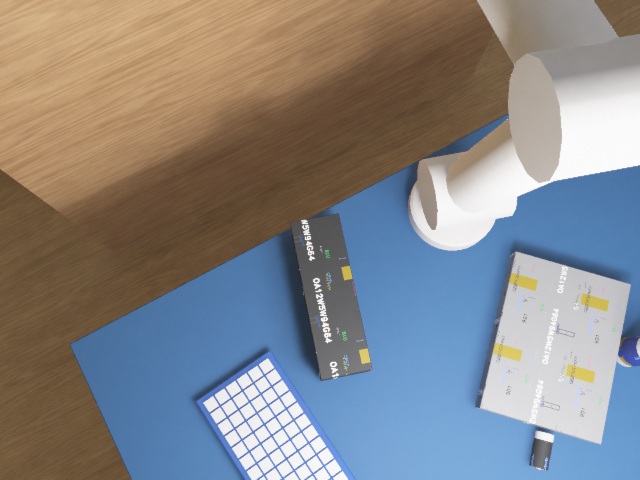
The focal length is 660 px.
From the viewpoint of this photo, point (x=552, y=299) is 96.9 cm away.
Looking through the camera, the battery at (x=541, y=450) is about 92.5 cm away.
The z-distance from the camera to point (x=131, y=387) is 96.4 cm.
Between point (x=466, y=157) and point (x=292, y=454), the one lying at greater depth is point (x=292, y=454).
